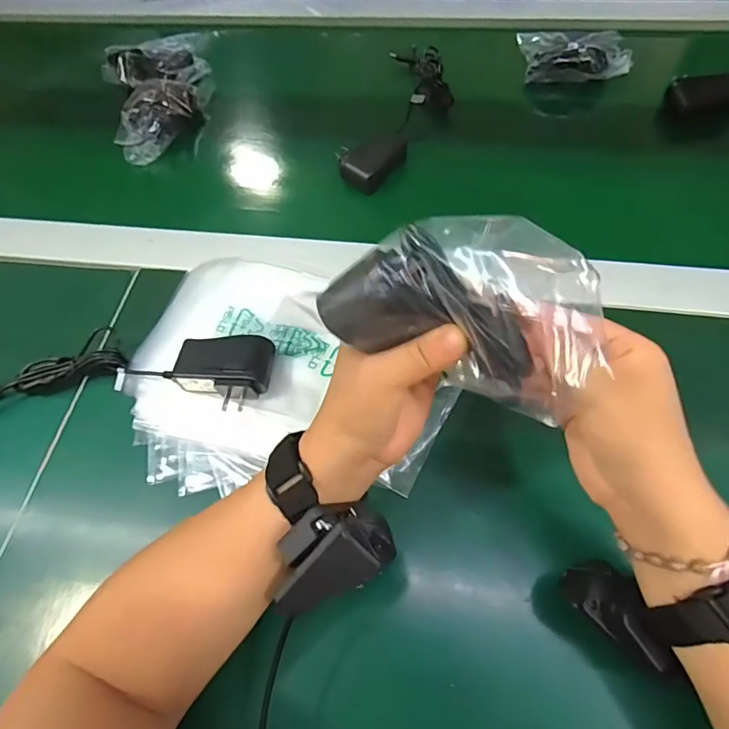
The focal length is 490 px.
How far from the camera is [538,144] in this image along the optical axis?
2.067 ft

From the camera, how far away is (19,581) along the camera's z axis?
0.370 metres

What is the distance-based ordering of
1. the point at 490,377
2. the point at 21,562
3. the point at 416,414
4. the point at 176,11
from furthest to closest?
the point at 176,11, the point at 21,562, the point at 416,414, the point at 490,377

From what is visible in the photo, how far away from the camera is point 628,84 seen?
1.901 feet

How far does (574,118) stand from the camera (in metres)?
0.612

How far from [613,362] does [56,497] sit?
412 millimetres

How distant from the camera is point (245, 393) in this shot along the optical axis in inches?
15.34

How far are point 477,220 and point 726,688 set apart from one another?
0.275m

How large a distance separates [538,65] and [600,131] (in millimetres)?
125

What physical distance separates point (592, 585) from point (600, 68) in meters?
0.571

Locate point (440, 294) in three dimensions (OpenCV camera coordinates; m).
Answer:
(0.037, -0.034, 0.229)

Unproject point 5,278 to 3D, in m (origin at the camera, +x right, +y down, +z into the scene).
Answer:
(-0.343, -0.083, 0.484)

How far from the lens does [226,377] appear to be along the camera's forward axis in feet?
1.244

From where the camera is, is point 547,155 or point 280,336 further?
point 547,155

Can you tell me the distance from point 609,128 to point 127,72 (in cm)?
62.7

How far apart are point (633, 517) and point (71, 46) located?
3.707 ft

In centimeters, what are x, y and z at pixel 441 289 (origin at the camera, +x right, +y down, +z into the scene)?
(3.7, -3.6, 22.8)

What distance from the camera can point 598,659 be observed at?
304 millimetres

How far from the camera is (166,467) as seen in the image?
1.296 ft

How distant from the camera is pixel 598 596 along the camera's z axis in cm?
26.5

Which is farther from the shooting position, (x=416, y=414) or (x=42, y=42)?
(x=42, y=42)

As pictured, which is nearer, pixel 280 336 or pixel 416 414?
pixel 416 414

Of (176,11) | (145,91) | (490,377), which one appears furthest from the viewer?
(176,11)
